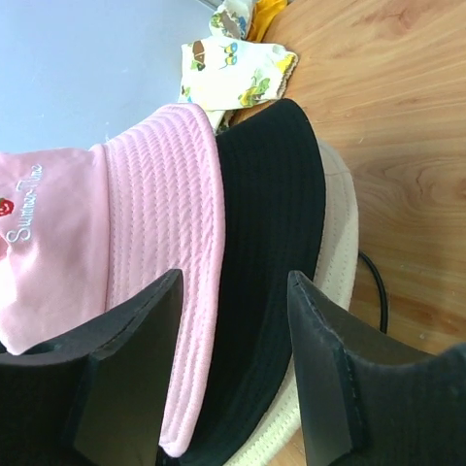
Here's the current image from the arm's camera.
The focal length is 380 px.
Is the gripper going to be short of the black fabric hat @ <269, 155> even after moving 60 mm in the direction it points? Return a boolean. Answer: True
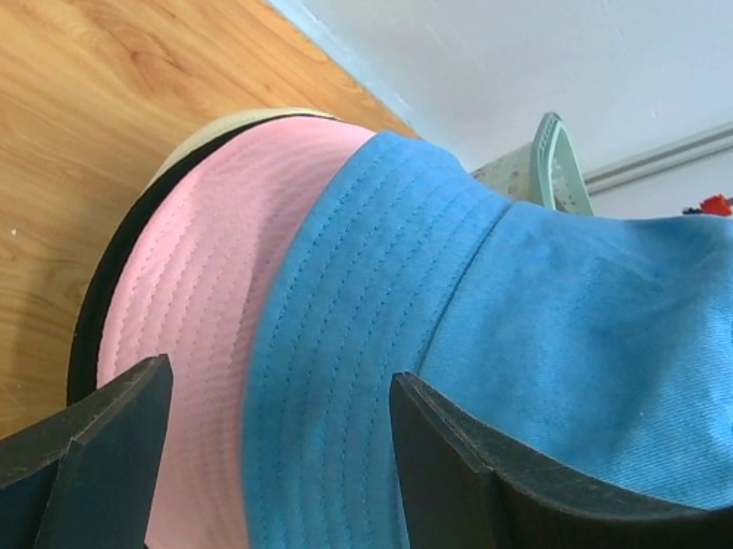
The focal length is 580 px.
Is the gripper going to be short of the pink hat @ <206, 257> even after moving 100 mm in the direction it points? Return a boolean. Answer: False
